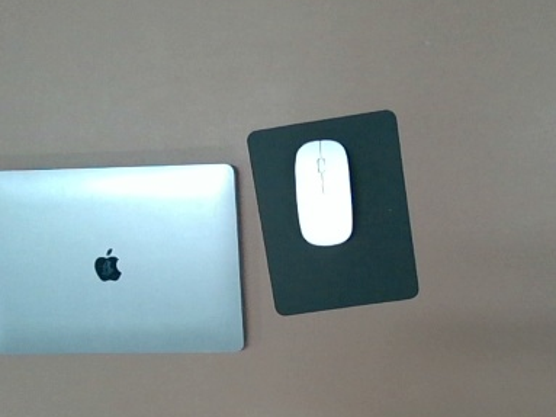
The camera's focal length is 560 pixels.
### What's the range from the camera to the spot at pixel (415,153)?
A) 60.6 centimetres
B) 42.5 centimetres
A

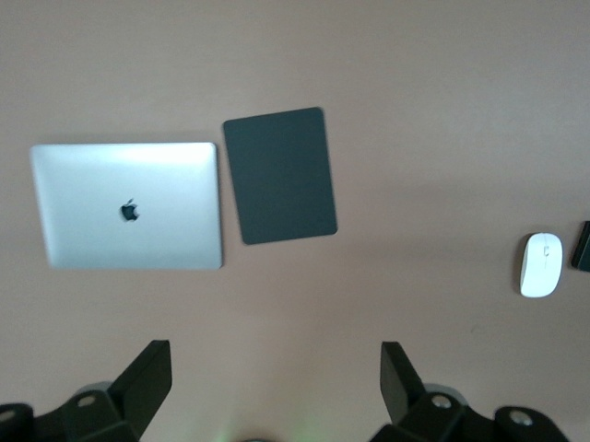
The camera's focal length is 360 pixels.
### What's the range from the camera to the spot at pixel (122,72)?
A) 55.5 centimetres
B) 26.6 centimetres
A

